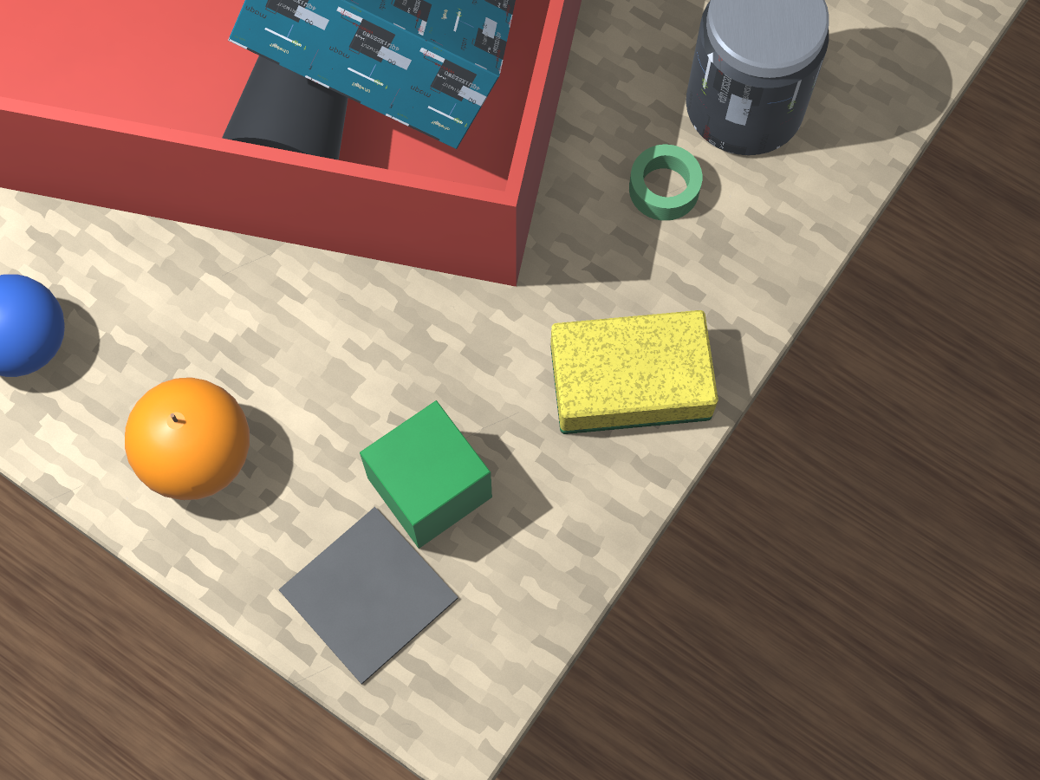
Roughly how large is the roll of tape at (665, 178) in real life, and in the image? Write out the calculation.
Real span ≈ 5.3 cm
Opposite edges: (665, 145), (665, 220)
Apparent span = 220 - 145 = 75 px
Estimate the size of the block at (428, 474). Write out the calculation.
Real span ≈ 7.4 cm
Opposite edges: (395, 427), (460, 519)
Apparent span = √((460 - 395)² + (519 - 427)²) = 113 px
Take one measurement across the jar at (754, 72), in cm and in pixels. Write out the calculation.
Real span ≈ 8.1 cm
Opposite edges: (693, 60), (815, 84)
Apparent span = √((815 - 693)² + (84 - 60)²) = 124 px
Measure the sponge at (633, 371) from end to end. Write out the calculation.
Real span ≈ 10.2 cm
Opposite edges: (554, 379), (713, 364)
Apparent span = √((713 - 554)² + (379 - 364)²) = 160 px
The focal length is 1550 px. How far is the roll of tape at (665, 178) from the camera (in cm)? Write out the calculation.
Depth = focal length × real span / apparent span = 1550 × 5.3 / 75 = 109.5 cm
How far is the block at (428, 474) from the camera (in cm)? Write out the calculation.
Depth = focal length × real span / apparent span = 1550 × 7.4 / 113 = 101.5 cm
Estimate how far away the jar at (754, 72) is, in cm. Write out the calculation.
Depth = focal length × real span / apparent span = 1550 × 8.1 / 124 = 101.2 cm
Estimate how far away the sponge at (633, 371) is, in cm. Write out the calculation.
Depth = focal length × real span / apparent span = 1550 × 10.2 / 160 = 98.8 cm
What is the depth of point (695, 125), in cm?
108.0
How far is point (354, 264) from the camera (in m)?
1.055
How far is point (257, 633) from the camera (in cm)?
96.8
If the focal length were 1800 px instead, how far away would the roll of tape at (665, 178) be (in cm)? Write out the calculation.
Depth = focal length × real span / apparent span = 1800 × 5.3 / 75 = 127.2 cm
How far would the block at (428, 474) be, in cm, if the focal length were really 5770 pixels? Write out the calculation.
Depth = focal length × real span / apparent span = 5770 × 7.4 / 113 = 377.9 cm
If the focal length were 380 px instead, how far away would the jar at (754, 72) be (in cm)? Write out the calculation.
Depth = focal length × real span / apparent span = 380 × 8.1 / 124 = 24.8 cm
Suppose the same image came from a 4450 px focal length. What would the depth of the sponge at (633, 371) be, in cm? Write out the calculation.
Depth = focal length × real span / apparent span = 4450 × 10.2 / 160 = 283.7 cm
